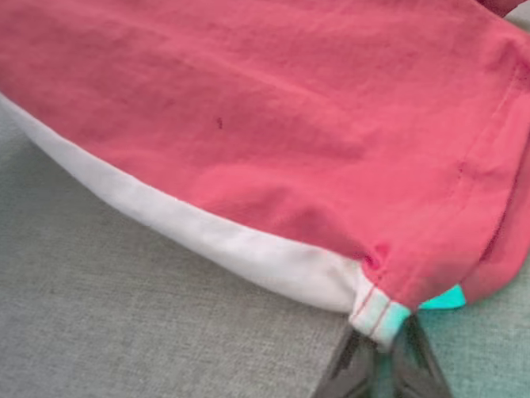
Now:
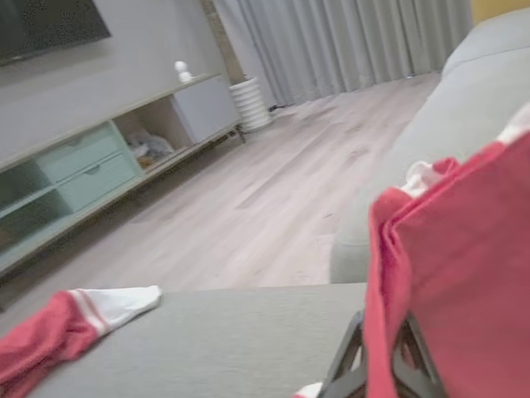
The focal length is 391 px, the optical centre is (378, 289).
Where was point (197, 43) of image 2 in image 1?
out of view
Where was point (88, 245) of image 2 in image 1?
out of view
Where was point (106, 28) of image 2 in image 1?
out of view
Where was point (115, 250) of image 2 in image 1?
hidden
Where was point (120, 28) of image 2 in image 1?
out of view
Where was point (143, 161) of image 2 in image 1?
out of view
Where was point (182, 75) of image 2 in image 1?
out of view
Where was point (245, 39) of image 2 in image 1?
out of view
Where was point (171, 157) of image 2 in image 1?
out of view
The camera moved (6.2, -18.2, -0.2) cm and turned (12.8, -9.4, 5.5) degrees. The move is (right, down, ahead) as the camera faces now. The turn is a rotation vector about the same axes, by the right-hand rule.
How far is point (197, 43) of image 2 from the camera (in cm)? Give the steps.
Same point in image 1: out of view, so can't triangulate
Estimated depth: about 290.3 cm
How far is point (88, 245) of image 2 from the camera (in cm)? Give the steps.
Same point in image 1: out of view, so can't triangulate
Estimated depth: about 198.8 cm
